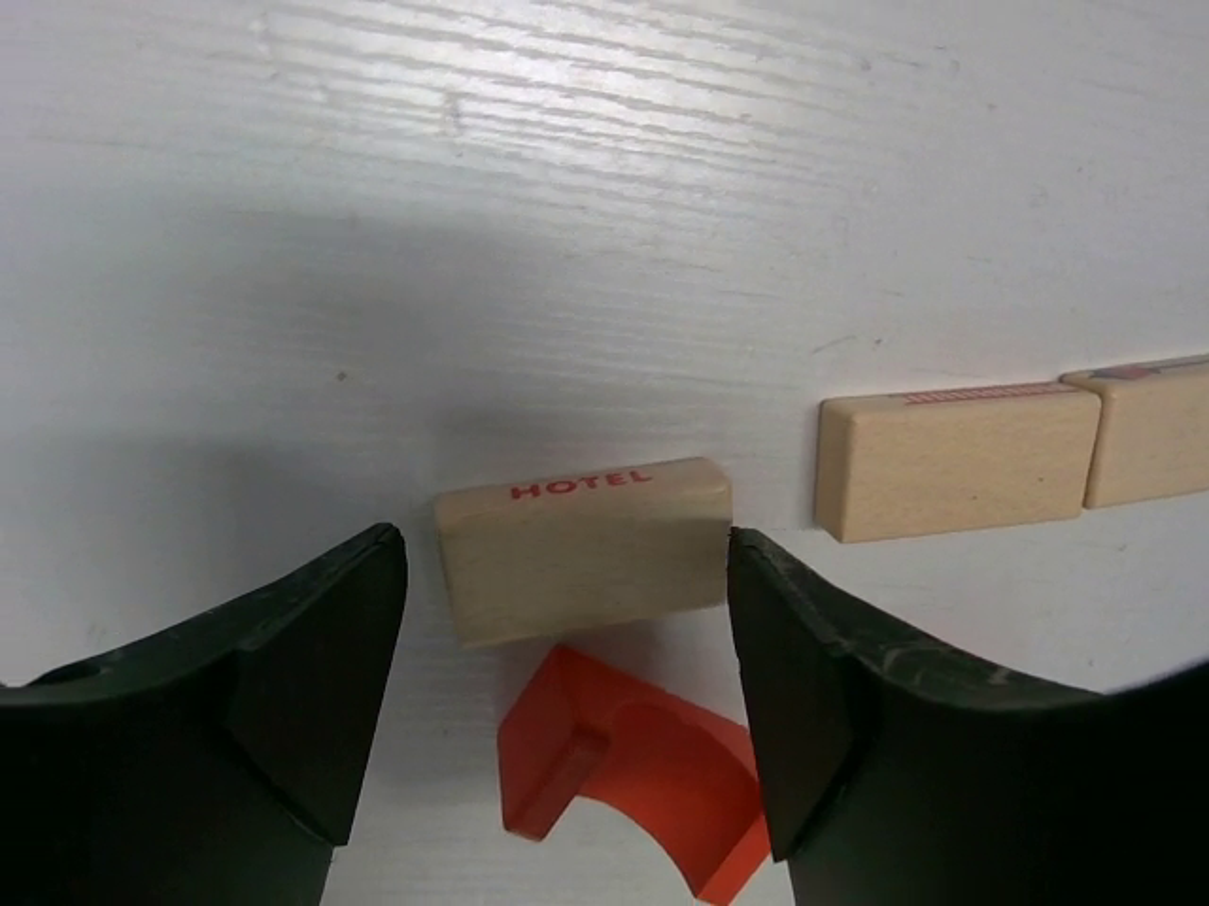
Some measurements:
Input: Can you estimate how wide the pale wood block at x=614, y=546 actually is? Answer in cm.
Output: 3.2 cm.
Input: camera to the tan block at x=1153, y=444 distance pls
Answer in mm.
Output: 164 mm.
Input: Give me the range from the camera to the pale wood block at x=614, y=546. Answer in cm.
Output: 14.8 cm.
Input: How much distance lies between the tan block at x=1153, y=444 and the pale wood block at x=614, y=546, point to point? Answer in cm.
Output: 12.4 cm.
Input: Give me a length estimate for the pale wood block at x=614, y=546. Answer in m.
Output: 0.057 m.
